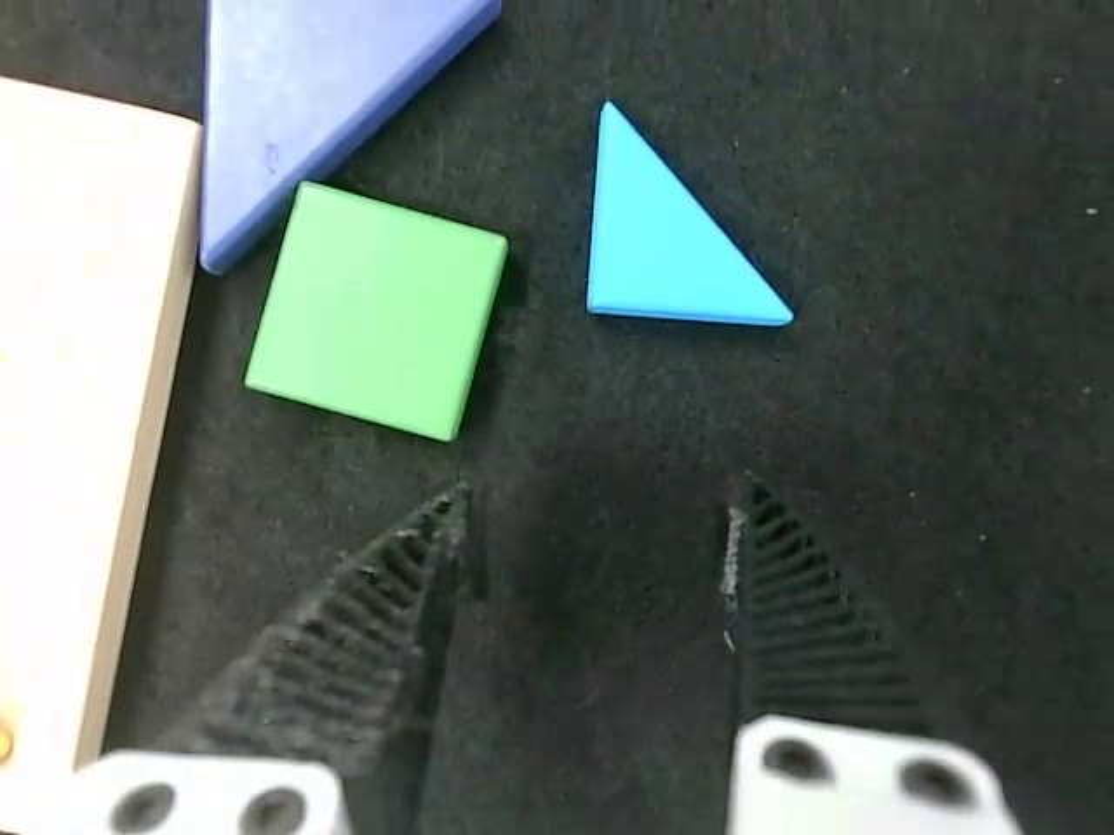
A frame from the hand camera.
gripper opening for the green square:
4 centimetres
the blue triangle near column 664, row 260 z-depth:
13 centimetres
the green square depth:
14 centimetres
